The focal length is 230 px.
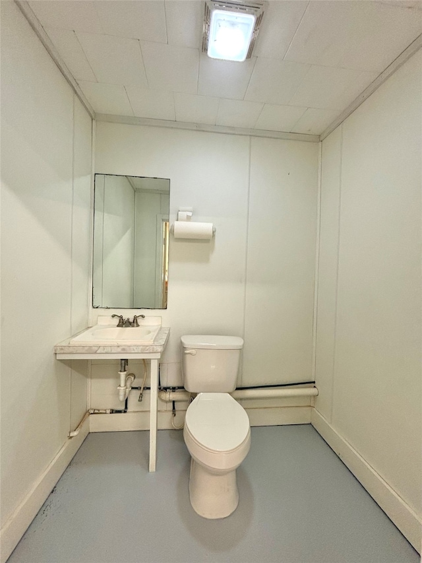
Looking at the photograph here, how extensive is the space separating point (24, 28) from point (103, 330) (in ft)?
5.25

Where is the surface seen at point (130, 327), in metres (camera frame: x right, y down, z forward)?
(-0.60, 0.34, 1.69)

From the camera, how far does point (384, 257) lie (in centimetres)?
125

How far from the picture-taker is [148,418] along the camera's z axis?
1.77 meters

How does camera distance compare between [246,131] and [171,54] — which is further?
[246,131]

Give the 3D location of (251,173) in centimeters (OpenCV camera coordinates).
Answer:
(32, -86, 182)

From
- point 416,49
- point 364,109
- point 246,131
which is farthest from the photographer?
point 246,131

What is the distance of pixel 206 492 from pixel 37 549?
757mm

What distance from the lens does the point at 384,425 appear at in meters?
1.21

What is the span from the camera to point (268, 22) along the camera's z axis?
3.36ft

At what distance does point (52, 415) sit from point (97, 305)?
29.0 inches

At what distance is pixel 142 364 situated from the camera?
176 centimetres

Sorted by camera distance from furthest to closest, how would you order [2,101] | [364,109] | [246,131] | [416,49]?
[246,131] → [364,109] → [416,49] → [2,101]

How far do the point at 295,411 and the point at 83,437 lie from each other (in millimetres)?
1632

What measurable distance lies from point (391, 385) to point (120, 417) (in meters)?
1.80

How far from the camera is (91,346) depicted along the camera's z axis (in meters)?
1.28

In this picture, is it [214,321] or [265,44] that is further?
[214,321]

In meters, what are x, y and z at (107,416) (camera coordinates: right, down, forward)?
(-0.79, 1.03, 1.74)

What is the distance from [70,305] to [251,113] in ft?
5.90

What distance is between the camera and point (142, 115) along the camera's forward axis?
1658 millimetres

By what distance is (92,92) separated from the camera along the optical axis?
1.45 m

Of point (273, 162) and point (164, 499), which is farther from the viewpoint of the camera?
point (273, 162)

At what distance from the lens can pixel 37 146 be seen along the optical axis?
1086 mm
